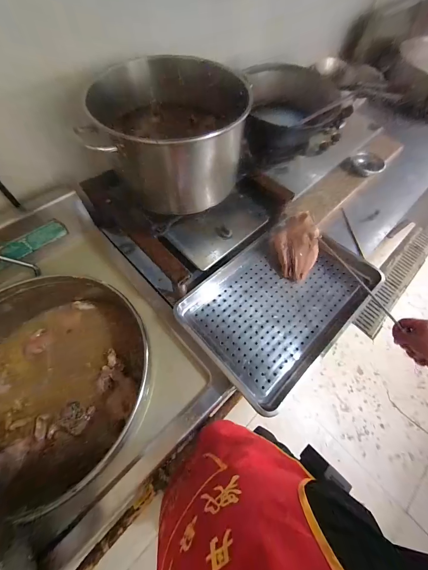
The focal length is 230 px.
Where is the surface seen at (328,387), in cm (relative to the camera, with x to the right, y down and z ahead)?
(66.0, 58.8, 133.3)

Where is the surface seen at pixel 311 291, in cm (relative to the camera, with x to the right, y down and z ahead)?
(32.1, 2.2, 75.7)

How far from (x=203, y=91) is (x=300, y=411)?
1.493m

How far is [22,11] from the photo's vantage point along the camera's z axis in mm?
663

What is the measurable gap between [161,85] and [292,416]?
1.548 meters

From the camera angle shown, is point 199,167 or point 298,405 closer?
point 199,167

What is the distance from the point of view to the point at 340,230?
907mm

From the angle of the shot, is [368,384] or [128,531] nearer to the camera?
[128,531]

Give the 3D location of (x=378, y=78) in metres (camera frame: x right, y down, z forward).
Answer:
(0.994, -1.248, 1.359)

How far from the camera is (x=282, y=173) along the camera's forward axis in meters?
0.929

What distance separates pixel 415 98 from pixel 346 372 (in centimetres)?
161.8

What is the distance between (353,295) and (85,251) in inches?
36.86

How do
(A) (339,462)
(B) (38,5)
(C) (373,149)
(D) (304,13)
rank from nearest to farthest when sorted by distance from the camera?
(B) (38,5) → (C) (373,149) → (A) (339,462) → (D) (304,13)

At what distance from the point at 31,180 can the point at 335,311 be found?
116.8 cm

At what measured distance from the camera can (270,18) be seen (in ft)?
4.401

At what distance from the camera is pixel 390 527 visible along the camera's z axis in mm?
1049

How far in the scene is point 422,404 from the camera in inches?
51.07

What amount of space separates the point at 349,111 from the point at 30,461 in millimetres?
1740

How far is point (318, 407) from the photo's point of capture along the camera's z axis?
4.254 feet

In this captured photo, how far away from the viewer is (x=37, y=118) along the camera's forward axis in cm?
82.1

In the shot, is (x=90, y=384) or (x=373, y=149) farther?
(x=373, y=149)

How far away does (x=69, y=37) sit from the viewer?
2.465 feet

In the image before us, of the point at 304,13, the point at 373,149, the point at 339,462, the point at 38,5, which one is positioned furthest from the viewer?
the point at 304,13
